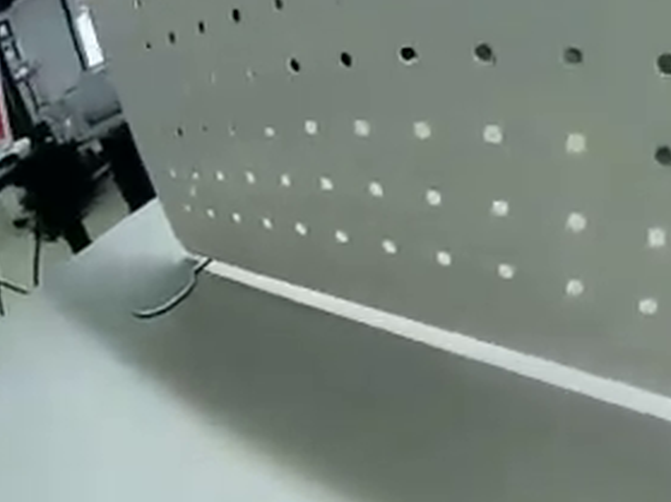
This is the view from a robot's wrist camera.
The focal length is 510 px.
Is the table seen at (162,486) in excess of 25 centimeters from the lens?
No
Is the surface at (532,469) nearer to the point the photo was taken from than the surface at (275,469)?
Yes
In this image, is the surface at (30,361) over 20 centimeters away from the camera?
Yes
Tell me the distance from the viewpoint to the surface at (426,265).
19.7 centimeters
